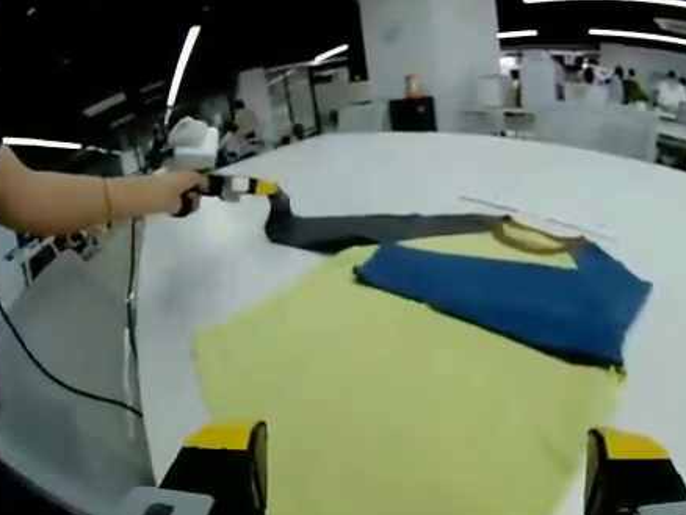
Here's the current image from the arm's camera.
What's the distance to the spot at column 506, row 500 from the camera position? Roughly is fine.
134 mm
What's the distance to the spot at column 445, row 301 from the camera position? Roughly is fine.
306 mm
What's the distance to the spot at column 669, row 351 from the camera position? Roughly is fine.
168 mm
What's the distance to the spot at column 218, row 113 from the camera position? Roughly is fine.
4492 mm
